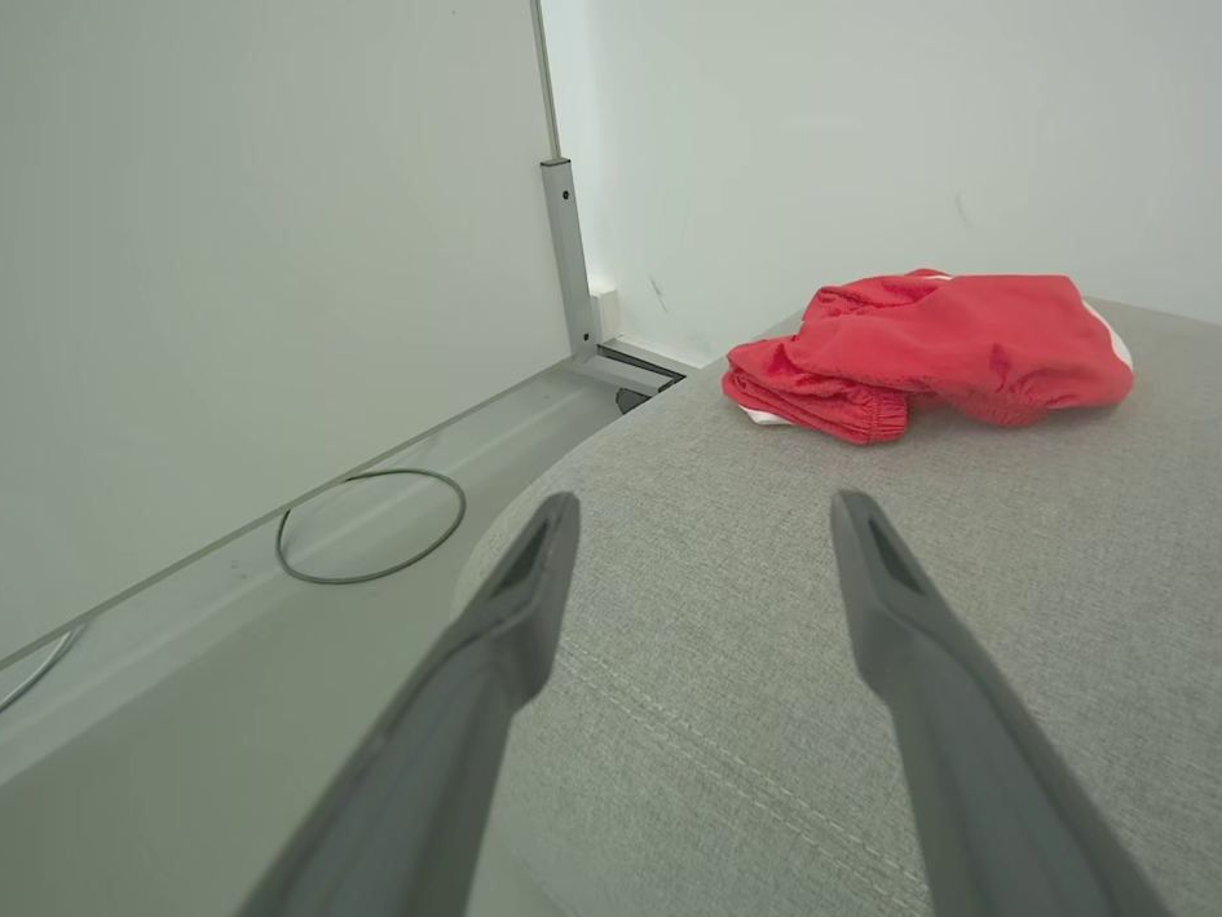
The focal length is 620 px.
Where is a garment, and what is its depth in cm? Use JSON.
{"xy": [987, 344], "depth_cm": 28.1}
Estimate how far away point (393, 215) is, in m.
0.727
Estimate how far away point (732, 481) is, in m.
0.310
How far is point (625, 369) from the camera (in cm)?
100.1
